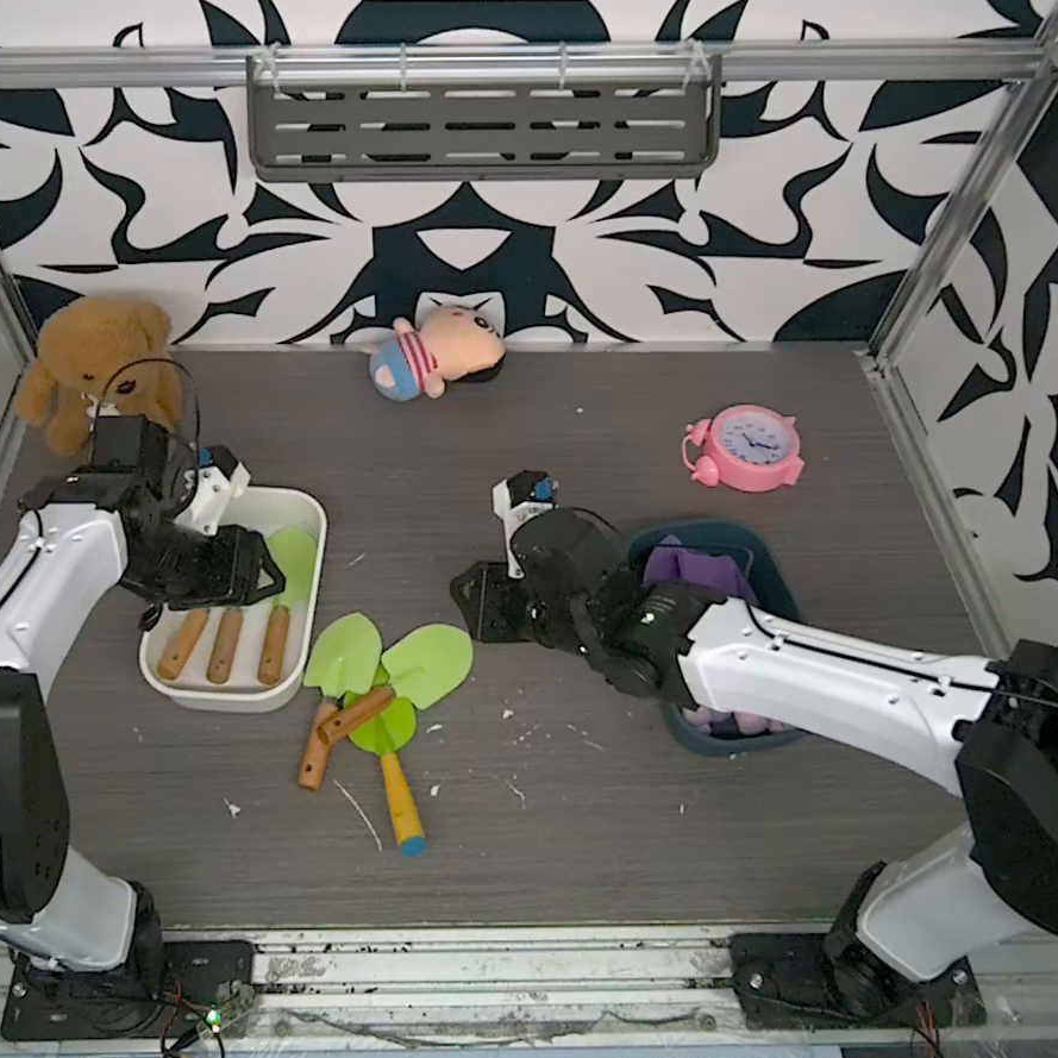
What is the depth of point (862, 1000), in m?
0.670
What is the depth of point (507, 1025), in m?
0.739
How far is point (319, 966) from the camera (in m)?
0.770
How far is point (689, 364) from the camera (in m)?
1.235
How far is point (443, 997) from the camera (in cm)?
76.5
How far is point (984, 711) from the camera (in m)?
0.470
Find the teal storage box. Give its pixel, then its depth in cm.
(771, 586), 95.8 cm
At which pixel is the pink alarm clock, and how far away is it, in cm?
(745, 445), 109.7 cm
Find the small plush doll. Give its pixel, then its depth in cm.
(456, 343), 113.4 cm
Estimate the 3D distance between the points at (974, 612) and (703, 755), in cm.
38.4
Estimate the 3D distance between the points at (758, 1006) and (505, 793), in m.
0.265
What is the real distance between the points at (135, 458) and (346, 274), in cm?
52.3
